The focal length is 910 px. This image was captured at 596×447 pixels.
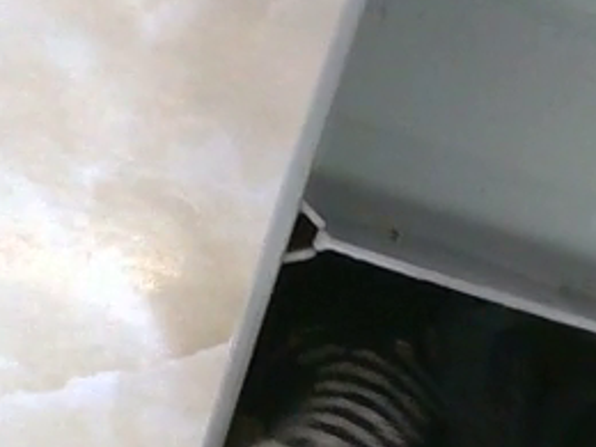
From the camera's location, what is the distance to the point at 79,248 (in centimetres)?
19.2

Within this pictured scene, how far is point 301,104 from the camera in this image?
192mm

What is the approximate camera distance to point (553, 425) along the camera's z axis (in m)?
0.12

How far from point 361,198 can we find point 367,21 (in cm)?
3.6

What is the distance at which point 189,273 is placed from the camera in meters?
0.19

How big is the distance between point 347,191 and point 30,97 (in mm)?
65

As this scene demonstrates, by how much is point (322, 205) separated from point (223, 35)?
0.130ft

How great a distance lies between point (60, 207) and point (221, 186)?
3.2cm

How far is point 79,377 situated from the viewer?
19.3cm

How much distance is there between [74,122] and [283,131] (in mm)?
41

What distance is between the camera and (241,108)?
192mm

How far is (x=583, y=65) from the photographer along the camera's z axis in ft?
0.62

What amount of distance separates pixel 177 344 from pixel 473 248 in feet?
0.21

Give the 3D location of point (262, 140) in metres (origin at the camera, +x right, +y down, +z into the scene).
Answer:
(-0.007, -0.017, 0.192)

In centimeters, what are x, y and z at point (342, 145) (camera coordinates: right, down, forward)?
(1.0, -1.6, 19.0)

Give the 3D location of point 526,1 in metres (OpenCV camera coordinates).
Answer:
(0.049, -0.047, 0.190)

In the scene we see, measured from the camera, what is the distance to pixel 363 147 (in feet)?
0.62

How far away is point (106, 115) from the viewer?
0.19 m
